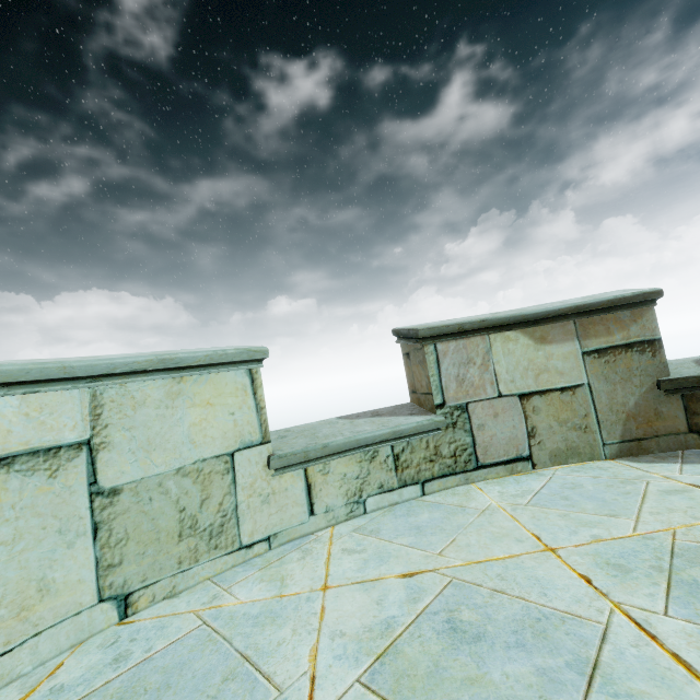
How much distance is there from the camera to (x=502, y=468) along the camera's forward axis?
3.15 meters

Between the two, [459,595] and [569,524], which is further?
[569,524]

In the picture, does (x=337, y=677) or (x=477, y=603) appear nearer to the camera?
(x=337, y=677)

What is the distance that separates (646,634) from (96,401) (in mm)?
2720

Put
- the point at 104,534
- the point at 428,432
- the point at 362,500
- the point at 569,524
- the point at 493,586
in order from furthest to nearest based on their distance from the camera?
the point at 428,432 → the point at 362,500 → the point at 569,524 → the point at 104,534 → the point at 493,586

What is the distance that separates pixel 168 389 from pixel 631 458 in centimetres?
377

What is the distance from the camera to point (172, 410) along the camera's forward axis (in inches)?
87.3

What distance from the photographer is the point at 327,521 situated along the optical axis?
267 cm

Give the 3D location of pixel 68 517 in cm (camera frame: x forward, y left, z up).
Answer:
(181, 146, -87)

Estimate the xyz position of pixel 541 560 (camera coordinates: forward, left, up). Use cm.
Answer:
(181, -100, -109)

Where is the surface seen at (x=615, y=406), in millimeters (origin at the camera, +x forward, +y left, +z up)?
(3146, -2384, -506)

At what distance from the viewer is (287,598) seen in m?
1.85

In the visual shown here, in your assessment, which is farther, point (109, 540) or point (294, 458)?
point (294, 458)

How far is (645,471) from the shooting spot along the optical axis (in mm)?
2721

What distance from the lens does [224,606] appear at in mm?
1877

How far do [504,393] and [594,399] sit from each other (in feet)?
2.63

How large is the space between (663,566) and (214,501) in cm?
242

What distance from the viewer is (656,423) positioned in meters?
3.09

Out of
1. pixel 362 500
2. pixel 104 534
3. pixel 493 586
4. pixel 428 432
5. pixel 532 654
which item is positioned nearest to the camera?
pixel 532 654

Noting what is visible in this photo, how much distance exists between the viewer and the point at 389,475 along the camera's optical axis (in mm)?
2926

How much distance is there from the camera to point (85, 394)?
1.97 metres

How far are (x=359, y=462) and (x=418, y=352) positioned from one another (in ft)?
3.78

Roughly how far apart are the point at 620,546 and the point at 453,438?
4.62 ft
